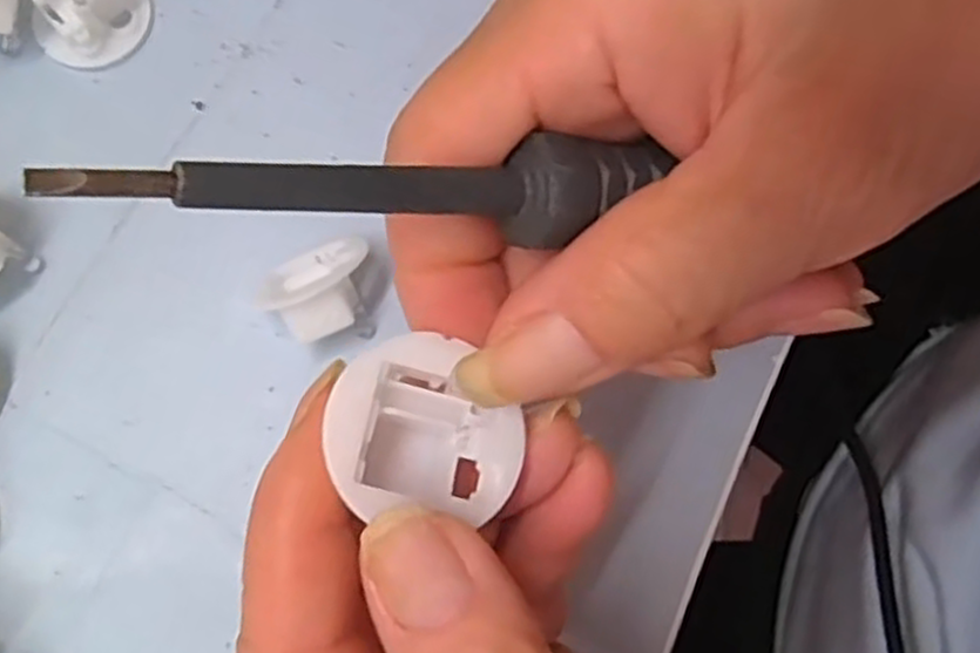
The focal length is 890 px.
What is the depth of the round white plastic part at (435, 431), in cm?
14.4
